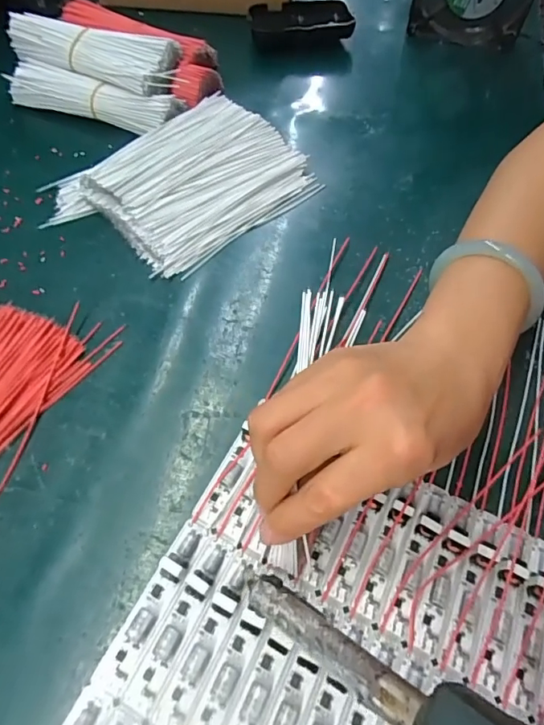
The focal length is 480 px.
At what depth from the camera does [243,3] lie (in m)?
0.547

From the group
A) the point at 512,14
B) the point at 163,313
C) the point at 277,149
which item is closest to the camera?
the point at 163,313

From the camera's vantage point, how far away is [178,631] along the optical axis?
0.241 m

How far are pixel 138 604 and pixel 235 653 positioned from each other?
0.050m

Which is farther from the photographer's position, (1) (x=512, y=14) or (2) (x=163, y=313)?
(1) (x=512, y=14)

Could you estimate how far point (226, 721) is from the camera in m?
0.229

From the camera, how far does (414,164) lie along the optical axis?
39.1 cm

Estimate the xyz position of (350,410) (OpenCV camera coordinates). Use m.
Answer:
(0.034, 0.019, 0.206)

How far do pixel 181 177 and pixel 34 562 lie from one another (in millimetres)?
265

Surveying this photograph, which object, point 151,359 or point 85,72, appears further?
point 85,72

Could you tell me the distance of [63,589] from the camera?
0.836 feet

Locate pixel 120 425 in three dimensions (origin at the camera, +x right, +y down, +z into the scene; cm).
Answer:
(-8.6, 3.4, 29.1)

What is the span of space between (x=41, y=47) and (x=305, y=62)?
25.2 cm

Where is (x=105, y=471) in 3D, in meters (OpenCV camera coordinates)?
(-0.090, 0.057, 0.279)

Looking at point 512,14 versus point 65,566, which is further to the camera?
point 512,14

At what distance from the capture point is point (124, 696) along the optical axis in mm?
233

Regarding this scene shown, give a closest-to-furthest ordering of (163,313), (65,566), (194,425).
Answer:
(65,566) → (194,425) → (163,313)

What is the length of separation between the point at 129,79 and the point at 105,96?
1.04 inches

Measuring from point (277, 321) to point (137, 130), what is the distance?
22.5 cm

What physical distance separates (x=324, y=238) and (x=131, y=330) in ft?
0.507

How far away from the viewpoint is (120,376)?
1.000 ft

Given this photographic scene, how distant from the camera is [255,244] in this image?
0.350 m

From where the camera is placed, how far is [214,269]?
0.344 meters
